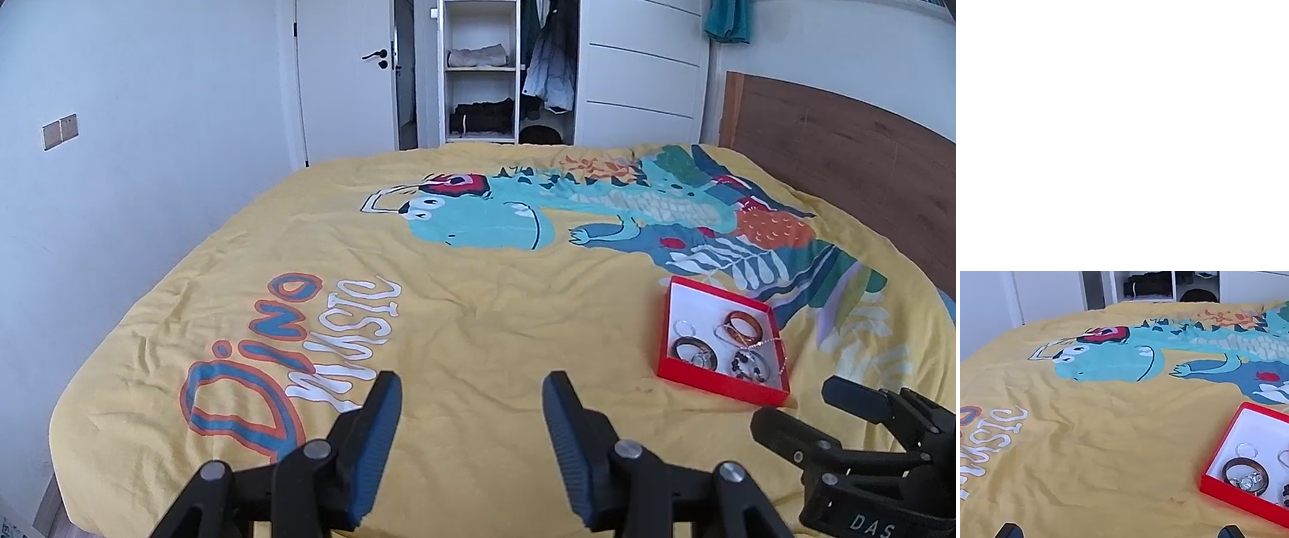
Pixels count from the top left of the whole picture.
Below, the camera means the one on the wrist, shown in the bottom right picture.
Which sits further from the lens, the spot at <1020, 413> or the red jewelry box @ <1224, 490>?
It would be the spot at <1020, 413>.

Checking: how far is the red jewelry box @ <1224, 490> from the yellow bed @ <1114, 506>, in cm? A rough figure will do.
About 15 cm.

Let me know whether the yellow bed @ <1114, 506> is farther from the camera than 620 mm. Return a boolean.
false

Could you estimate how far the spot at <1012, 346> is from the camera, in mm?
Approximately 1120 mm.

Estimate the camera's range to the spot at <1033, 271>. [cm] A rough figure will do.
Maybe 213 cm.

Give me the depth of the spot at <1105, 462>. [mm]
About 451 mm.

